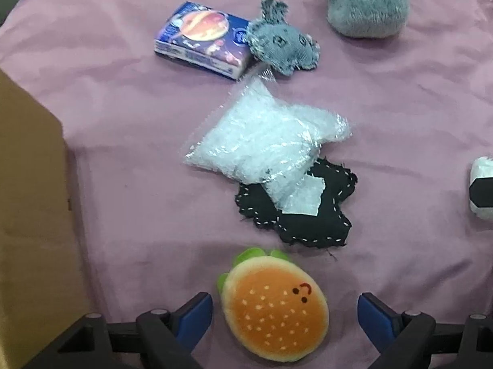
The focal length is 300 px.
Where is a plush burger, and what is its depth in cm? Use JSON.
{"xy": [275, 310], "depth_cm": 13.6}
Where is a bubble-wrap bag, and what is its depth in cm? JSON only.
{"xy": [265, 139], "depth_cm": 15.9}
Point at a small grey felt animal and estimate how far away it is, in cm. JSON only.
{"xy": [283, 41], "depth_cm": 18.3}
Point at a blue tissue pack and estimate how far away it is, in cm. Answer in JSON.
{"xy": [202, 39], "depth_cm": 17.8}
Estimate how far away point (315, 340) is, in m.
0.141
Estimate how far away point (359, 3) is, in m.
0.173
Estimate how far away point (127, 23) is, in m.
0.191
